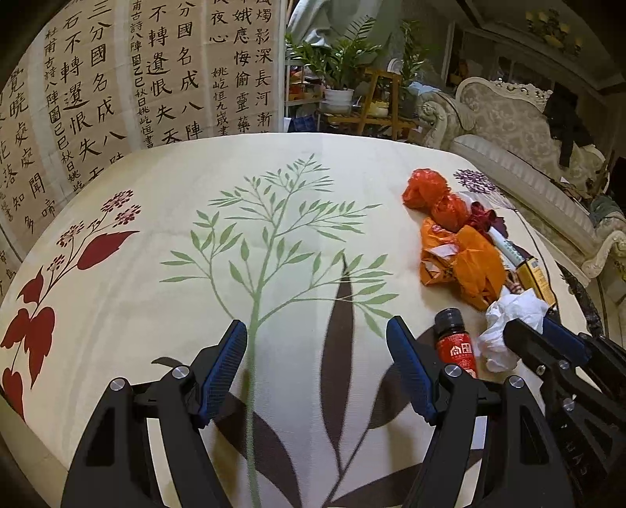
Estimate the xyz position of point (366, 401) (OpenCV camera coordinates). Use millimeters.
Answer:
(27, 76, 113)

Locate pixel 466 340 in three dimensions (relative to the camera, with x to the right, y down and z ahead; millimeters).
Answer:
(97, 50, 126)

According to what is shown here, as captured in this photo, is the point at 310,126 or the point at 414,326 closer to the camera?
the point at 414,326

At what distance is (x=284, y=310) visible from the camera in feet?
0.495

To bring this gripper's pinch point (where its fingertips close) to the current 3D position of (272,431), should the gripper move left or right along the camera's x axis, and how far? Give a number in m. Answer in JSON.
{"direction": "left", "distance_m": 0.022}

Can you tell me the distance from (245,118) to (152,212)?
2.677ft

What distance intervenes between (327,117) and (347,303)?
1.153 metres

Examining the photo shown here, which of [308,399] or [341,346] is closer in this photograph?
[308,399]

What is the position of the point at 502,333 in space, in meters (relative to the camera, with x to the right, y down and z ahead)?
(0.111, 0.042, 0.106)

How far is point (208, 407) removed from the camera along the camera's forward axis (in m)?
0.063

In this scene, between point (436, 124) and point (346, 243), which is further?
point (436, 124)

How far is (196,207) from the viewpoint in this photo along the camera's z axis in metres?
0.224

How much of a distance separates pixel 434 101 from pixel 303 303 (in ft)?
5.653

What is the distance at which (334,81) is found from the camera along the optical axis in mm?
1007

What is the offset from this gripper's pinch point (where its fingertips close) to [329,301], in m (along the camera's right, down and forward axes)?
(0.009, -0.009, 0.027)

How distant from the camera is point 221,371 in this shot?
0.267 ft

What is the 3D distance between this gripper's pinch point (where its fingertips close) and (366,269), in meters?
0.069

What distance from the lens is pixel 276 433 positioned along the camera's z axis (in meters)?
0.099

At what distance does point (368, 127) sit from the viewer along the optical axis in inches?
45.70

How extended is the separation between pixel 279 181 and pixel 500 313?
0.826ft

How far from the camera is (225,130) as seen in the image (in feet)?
2.627

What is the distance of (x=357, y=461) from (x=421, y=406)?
0.059 m

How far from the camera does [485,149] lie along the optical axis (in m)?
1.128

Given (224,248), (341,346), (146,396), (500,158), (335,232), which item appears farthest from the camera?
(500,158)

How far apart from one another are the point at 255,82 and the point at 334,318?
99.3cm

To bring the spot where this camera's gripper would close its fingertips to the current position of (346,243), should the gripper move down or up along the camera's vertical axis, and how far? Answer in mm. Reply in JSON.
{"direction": "up", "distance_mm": 51}

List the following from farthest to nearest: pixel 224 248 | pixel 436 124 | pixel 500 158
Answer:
pixel 436 124 → pixel 500 158 → pixel 224 248
